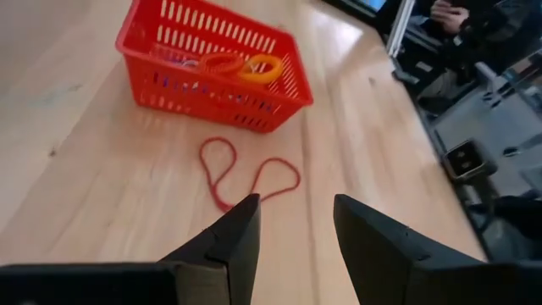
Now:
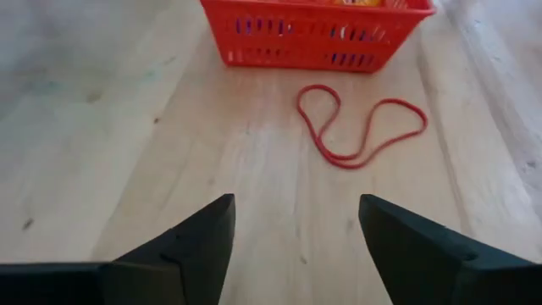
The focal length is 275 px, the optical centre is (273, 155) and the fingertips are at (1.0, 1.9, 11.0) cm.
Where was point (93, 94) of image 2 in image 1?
out of view
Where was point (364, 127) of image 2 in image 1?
[253, 180]
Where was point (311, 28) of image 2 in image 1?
[220, 94]
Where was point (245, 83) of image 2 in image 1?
[153, 125]
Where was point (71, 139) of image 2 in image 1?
out of view
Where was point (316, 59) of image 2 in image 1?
[221, 116]
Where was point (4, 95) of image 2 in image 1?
out of view
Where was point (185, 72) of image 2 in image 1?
[91, 104]
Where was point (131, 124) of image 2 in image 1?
[22, 154]
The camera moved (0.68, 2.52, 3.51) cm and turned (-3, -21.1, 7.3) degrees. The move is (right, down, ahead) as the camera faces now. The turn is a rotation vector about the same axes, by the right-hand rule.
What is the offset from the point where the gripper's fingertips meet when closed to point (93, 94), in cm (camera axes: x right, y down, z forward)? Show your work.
In image 1: out of view, so can't triangulate
Depth ≈ 18.9 cm
Right of the camera = (x - centre x) * depth / focal length = (93 - 273) * 18.9 / 275 = -12.4 cm
Down from the camera = (y - centre y) * depth / focal length = (94 - 155) * 18.9 / 275 = -4.2 cm
Offset = (right, down, depth) - fingertips = (-12.4, -4.2, 18.9) - (1.0, 1.9, 11.0) = (-13.4, -6.1, 7.9) cm
Between the fingers? no
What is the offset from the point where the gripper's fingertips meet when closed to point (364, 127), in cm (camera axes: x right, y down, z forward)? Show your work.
In image 1: (253, 180)
Lens distortion: small
Corrected for the turn = (253, 180) rotated by (3, 21.1, -7.3) degrees = (359, 162)
Shift in y = 162 - 127 = 35 px
Pixels from centre = 162 - 155 = 7 px
Depth = (focal length * move down - pixels from centre * move ahead) / shift = (275 * 2.52 - 7 * 3.51) / 35 = (693 - 24.57) / 35 = 668.43 / 35 = 19.1 cm
Right of the camera = (x - centre x) * depth / focal length = (364 - 273) * 19.1 / 275 = 6.3 cm
Down from the camera = (y - centre y) * depth / focal length = (127 - 155) * 19.1 / 275 = -1.9 cm
Offset = (right, down, depth) - fingertips = (6.3, -1.9, 19.1) - (1.0, 1.9, 11.0) = (5.3, -3.8, 8.1) cm
Between the fingers? no
